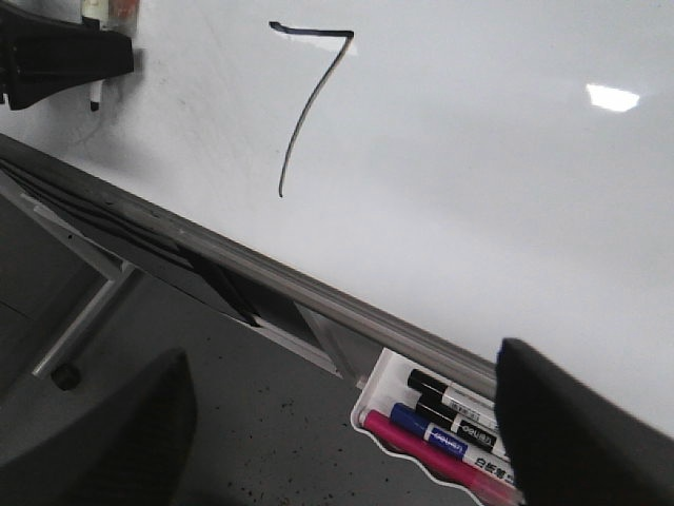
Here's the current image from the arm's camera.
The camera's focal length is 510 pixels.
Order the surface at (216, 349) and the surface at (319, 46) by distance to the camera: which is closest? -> the surface at (319, 46)
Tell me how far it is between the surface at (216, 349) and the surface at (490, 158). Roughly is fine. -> 1139 millimeters
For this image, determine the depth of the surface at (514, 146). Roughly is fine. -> 229 millimeters
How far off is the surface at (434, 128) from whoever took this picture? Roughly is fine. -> 246 millimeters
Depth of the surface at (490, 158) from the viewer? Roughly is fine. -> 236 millimeters
